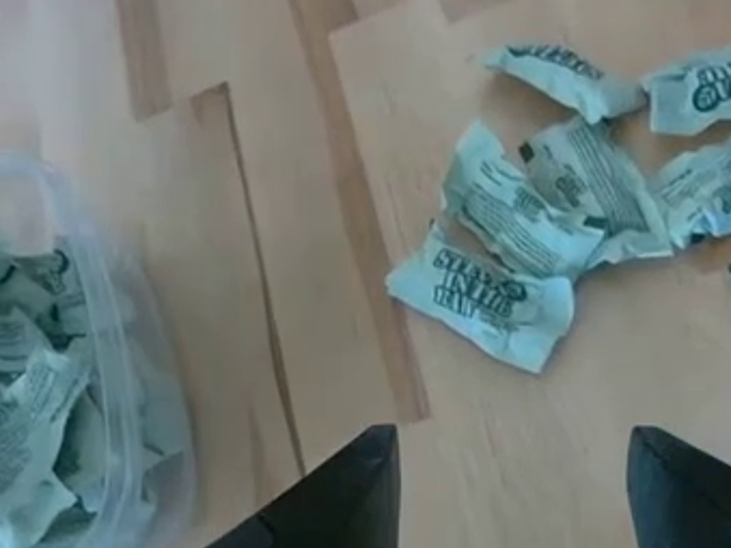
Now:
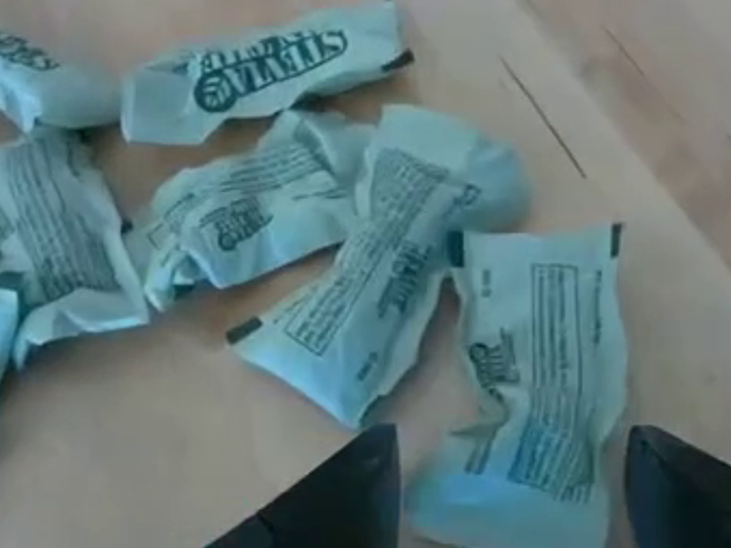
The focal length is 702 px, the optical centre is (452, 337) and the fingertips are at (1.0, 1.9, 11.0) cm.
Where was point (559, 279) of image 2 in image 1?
out of view
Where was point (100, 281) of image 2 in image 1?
[639, 225]
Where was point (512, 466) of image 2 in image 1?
out of view
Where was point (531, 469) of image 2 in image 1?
out of view
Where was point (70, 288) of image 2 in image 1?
[622, 228]
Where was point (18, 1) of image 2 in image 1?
[541, 12]
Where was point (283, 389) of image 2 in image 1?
out of view
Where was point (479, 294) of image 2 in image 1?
out of view
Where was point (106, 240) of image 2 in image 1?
[638, 197]
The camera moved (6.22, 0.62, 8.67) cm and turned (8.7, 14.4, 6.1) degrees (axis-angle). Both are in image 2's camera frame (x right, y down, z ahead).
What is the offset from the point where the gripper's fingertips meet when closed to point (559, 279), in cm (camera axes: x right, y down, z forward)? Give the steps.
Match in image 1: out of view, so can't triangulate
Depth by eye ≈ 11.8 cm
Right of the camera = (x - centre x) × depth / focal length = (559 - 452) × 11.8 / 702 = 1.8 cm
Down from the camera = (y - centre y) × depth / focal length = (279 - 337) × 11.8 / 702 = -1.0 cm
From the fingertips = (right, down, depth) - fingertips = (1.8, -1.0, 11.8) - (1.0, 1.9, 11.0) = (0.8, -2.9, 0.8) cm
Between the fingers? no
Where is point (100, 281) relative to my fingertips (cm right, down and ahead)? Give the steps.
Match in image 1: (639, 225)
Lens distortion: small
Corrected for the turn = (639, 225) rotated by (-8.7, -14.4, -6.1) degrees = (450, 326)
Parallax in x = 450 - 100 = 350 px
Pixels from centre = 450 - 452 = -2 px
Depth = (focal length × move right - pixels from centre × move ahead) / parallax = (702 × 6.22 - (-2) × 8.67) / 350 = (4366.44 - (-17.34)) / 350 = 4383.78 / 350 = 12.5 cm
Right of the camera = (x - centre x) × depth / focal length = (100 - 452) × 12.5 / 702 = -6.3 cm
Down from the camera = (y - centre y) × depth / focal length = (281 - 337) × 12.5 / 702 = -1.0 cm
From the fingertips = (right, down, depth) - fingertips = (-6.3, -1.0, 12.5) - (1.0, 1.9, 11.0) = (-7.3, -2.9, 1.5) cm
Between the fingers? no
